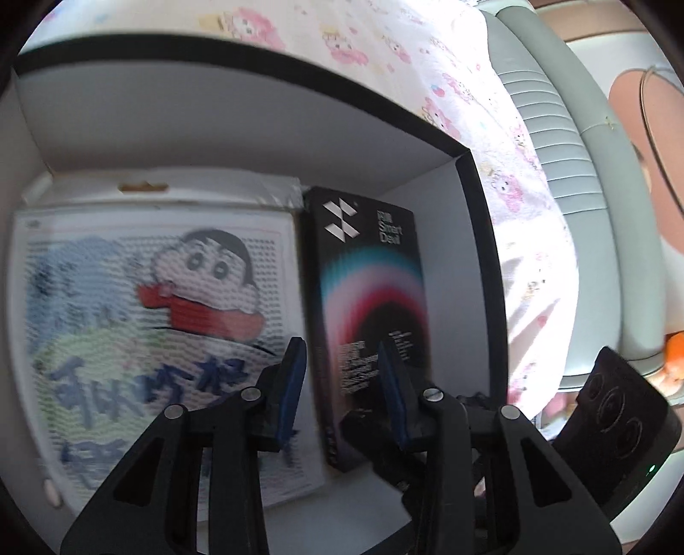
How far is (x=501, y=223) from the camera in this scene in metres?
0.338

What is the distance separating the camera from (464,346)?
176mm

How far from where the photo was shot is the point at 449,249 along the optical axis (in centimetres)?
18.5

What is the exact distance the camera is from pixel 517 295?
32.4cm

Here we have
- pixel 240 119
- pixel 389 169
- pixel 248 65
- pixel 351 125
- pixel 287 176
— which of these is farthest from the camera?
pixel 389 169

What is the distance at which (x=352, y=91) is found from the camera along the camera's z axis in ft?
0.342

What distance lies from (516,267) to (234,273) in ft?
1.240

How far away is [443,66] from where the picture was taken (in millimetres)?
395

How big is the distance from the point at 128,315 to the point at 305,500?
14.2cm

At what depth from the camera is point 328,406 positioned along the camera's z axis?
136mm

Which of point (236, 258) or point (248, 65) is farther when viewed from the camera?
point (236, 258)

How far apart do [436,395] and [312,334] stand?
0.079 meters

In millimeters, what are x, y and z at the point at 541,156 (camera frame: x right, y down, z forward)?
(583, -352, 532)

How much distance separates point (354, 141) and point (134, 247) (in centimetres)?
13.4

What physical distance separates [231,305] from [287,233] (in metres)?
0.050

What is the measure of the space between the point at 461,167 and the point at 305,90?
128 millimetres

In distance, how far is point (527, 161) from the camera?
1.298 feet

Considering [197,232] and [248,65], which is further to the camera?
[197,232]

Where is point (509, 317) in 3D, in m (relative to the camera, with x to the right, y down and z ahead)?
(0.242, 0.056, 0.319)

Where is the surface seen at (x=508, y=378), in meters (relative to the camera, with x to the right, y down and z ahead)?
(0.116, 0.069, 0.145)

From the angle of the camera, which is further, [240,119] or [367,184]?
[367,184]

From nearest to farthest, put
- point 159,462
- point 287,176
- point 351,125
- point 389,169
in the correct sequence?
point 159,462
point 351,125
point 287,176
point 389,169

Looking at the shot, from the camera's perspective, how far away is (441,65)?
0.393 meters
